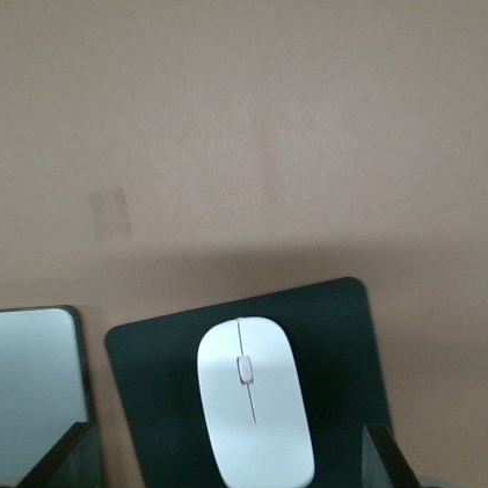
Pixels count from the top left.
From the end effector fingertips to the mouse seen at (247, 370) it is 10.3 cm.
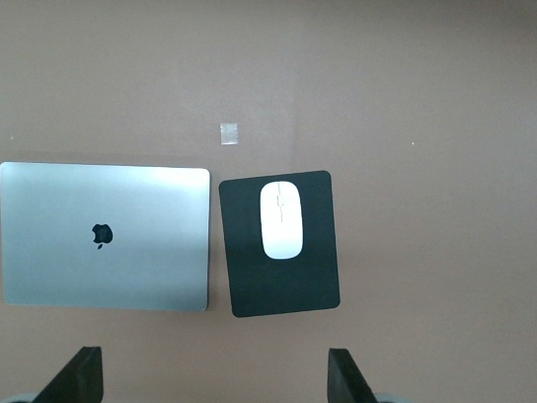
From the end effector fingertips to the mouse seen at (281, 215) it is 40.5 cm.
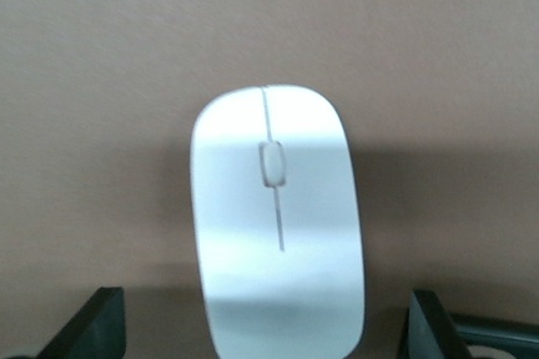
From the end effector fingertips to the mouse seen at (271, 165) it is 4.6 cm.
